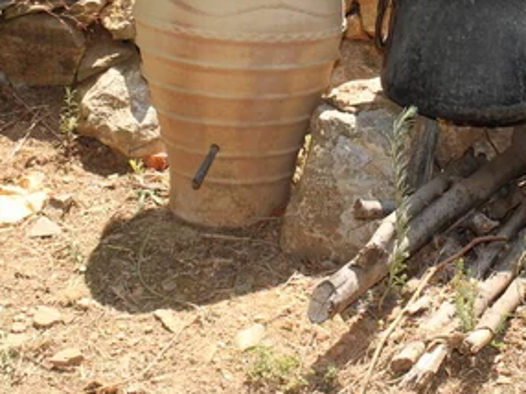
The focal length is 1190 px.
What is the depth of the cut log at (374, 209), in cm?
318.0
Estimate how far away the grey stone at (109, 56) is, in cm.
451.0
